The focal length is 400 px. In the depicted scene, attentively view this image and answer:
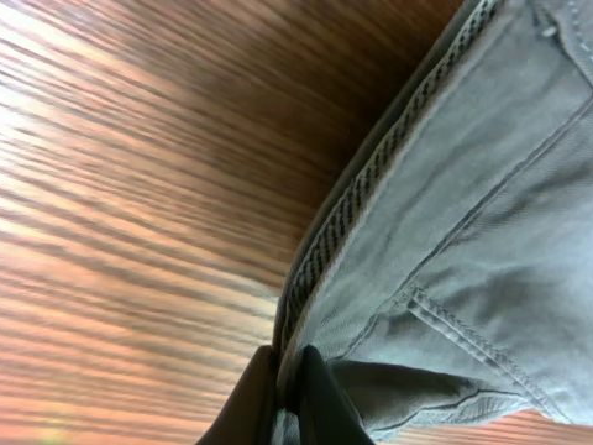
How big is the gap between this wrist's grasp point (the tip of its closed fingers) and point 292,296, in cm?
1.6

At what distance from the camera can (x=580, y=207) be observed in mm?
119

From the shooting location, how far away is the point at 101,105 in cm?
7.1

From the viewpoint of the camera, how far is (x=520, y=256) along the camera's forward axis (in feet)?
0.422

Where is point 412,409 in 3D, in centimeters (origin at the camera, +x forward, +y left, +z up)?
(16.0, -4.6, -7.5)

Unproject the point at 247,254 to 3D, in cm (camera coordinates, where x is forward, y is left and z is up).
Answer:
(10.4, 1.3, -0.8)

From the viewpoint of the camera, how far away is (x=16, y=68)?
64mm

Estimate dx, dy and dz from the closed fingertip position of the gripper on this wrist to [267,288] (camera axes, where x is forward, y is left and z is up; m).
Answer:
(0.019, 0.006, 0.015)

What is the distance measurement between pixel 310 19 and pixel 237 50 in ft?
0.045

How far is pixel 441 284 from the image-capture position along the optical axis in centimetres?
12.6

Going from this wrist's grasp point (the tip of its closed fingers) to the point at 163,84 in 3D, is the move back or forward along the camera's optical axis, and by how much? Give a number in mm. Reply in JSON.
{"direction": "back", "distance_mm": 24}

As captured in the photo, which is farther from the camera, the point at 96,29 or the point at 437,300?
the point at 437,300

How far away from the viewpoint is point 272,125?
0.081 meters

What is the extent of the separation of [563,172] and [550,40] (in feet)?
0.129

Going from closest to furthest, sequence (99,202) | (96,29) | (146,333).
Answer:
(96,29)
(99,202)
(146,333)

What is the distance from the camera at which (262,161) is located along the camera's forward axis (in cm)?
8.6

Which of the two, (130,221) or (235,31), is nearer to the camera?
(235,31)

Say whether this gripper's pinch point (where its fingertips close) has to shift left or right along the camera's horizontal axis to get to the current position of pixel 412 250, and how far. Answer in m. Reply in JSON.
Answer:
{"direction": "right", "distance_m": 0.034}

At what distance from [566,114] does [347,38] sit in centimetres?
6.1

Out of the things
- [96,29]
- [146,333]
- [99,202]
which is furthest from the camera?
[146,333]

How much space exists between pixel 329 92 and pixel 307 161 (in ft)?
0.053

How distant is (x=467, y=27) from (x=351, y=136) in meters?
0.030

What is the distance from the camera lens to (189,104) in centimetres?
7.4

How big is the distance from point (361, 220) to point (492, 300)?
0.246 ft

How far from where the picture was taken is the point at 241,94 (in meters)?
0.075

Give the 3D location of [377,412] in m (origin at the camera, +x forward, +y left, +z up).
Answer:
(0.151, -0.030, -0.072)

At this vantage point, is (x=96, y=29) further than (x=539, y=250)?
No
